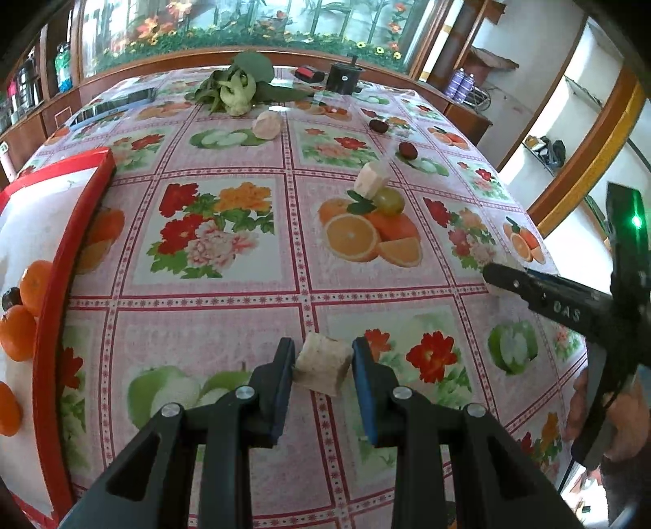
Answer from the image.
Which is at less depth: the pale square fruit chunk or the black cylinder?
Answer: Going with the pale square fruit chunk.
Jaw opening for the green grape? (Unit: mm) A rough figure will do.
Answer: 27 mm, roughly.
Quick check: width of the pale square fruit chunk? (Unit: mm) A rough figure will do.
Answer: Approximately 24 mm.
Compute the norm of the vector from the black cylinder at (344,77) to the green grape at (389,200). (Unit: mm) A rough figure will do.
Answer: I get 358 mm.
